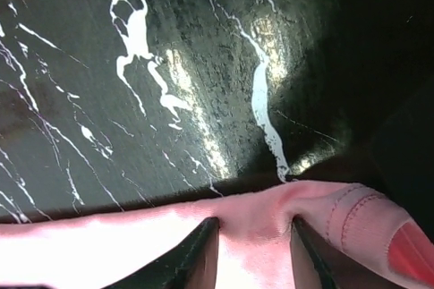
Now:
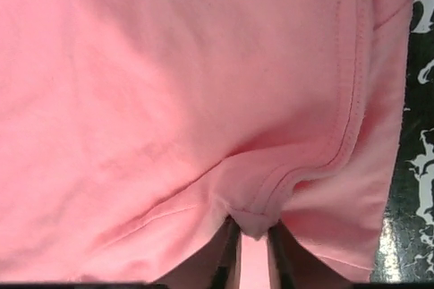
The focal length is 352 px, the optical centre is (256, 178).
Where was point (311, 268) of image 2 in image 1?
on the gripper
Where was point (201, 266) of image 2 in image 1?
on the gripper
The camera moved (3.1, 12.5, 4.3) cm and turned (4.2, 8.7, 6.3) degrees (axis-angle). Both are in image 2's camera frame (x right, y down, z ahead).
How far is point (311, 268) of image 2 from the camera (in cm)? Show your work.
Match in image 1: it moves with the camera, so can't triangulate
Depth ≈ 8.9 cm
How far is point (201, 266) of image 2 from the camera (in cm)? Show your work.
Match in image 1: it moves with the camera, so can't triangulate
Depth ≈ 9.2 cm
